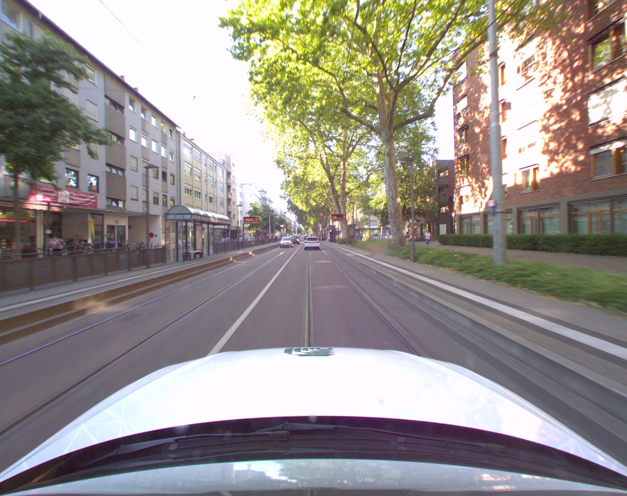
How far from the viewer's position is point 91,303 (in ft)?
21.6

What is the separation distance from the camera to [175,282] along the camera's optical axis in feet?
33.6

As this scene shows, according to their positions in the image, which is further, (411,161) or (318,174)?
(318,174)

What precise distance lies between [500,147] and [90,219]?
2510 centimetres

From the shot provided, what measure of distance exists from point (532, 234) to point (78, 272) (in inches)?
963

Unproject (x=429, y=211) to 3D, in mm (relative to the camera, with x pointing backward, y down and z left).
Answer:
(-47779, -5738, -18164)

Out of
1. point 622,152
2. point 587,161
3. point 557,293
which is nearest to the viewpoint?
point 557,293

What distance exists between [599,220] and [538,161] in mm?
5965

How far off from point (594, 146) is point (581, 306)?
59.2 feet

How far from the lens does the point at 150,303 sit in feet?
24.2

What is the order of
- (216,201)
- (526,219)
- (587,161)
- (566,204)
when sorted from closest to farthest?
(587,161)
(566,204)
(526,219)
(216,201)

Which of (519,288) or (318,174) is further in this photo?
(318,174)

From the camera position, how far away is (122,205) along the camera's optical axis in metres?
26.2

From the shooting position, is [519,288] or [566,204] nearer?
[519,288]

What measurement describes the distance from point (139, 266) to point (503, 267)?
43.3 feet

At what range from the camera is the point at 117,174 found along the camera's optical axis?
991 inches

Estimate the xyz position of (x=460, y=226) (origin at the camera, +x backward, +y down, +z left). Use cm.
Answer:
(-3286, -231, -1570)

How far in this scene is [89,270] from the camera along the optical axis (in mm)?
9772

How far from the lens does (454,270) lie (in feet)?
32.1

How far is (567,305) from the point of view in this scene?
16.7 ft

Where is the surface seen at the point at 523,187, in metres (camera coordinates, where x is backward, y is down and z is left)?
(-23.21, -4.58, -15.88)

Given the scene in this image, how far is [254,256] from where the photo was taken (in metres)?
23.4

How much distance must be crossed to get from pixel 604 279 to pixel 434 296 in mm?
3394
